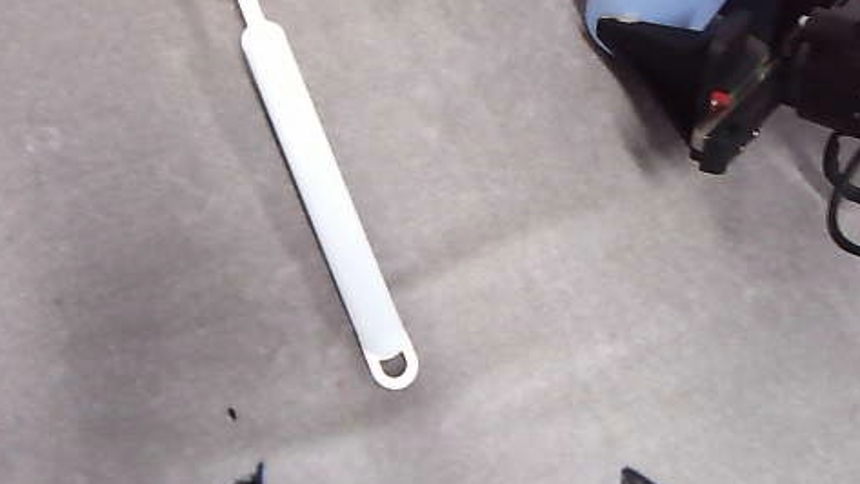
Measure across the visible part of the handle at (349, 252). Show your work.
True size: about 18.4 cm
Opposite edges: (251, 7), (403, 388)
Apparent size = sqrt((403 - 251)^2 + (388 - 7)^2) = 410 px
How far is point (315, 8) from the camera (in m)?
0.393
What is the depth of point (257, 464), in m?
0.313
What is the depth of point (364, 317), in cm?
33.1
